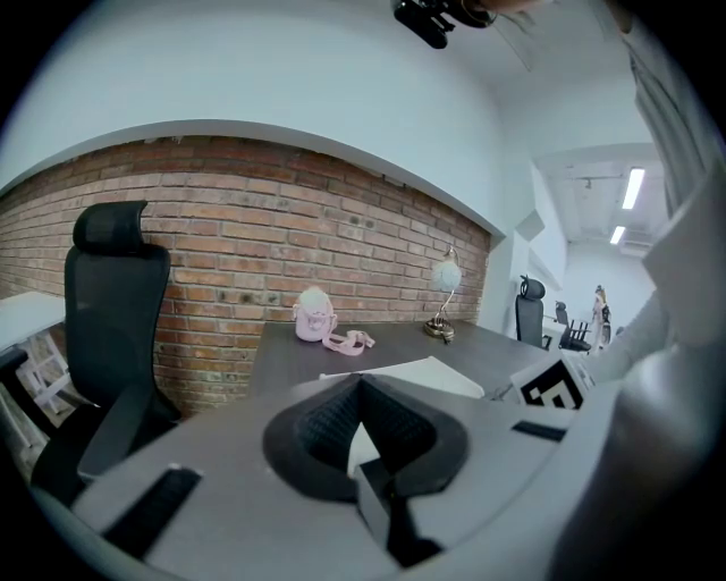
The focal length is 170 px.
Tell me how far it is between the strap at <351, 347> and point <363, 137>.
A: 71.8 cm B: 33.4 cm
A
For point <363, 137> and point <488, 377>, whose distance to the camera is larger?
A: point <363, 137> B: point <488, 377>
A
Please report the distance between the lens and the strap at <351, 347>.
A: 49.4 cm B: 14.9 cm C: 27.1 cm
A
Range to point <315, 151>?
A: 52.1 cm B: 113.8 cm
A
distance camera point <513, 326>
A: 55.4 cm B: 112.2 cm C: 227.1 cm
B
